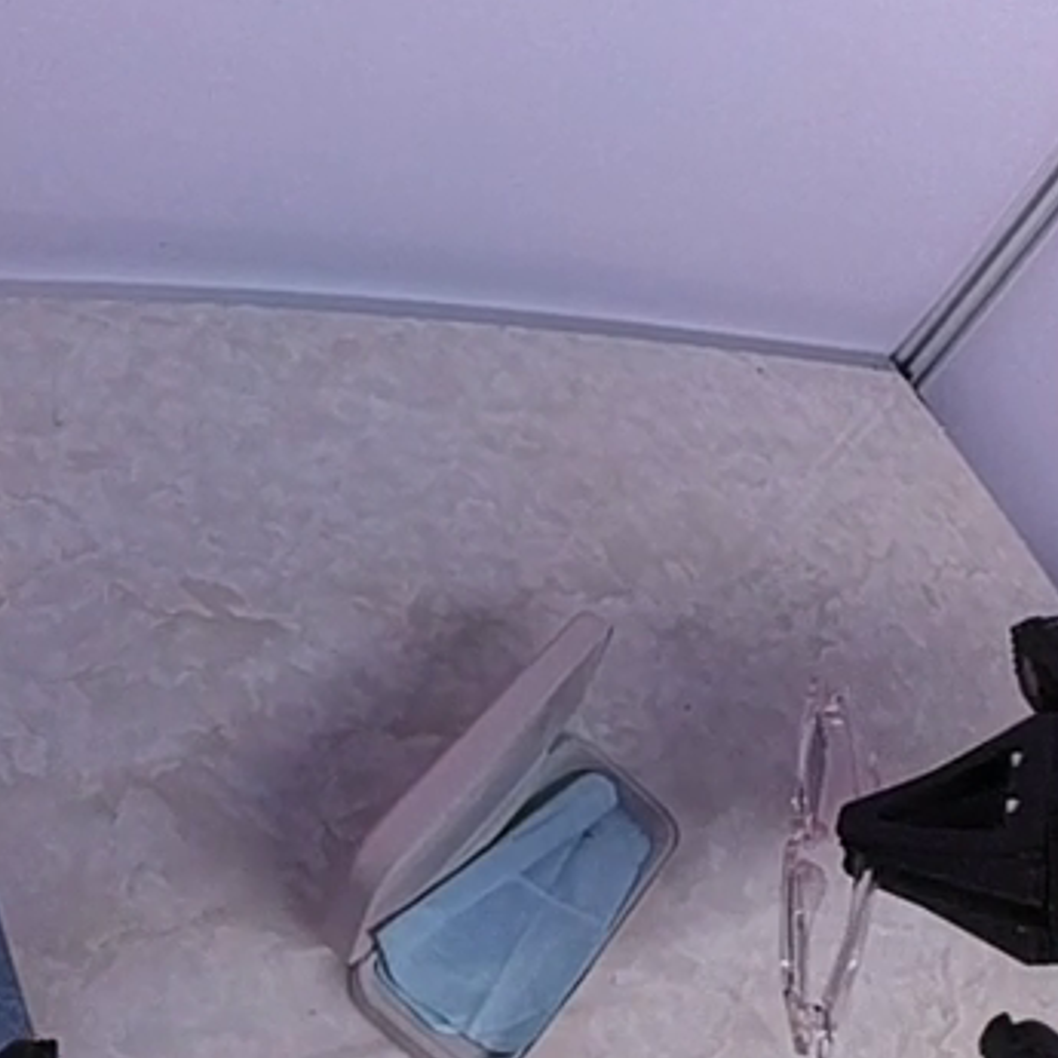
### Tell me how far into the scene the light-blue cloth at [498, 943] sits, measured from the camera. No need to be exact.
Around 40 cm.

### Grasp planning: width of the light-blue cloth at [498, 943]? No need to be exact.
I'd say 6 cm.

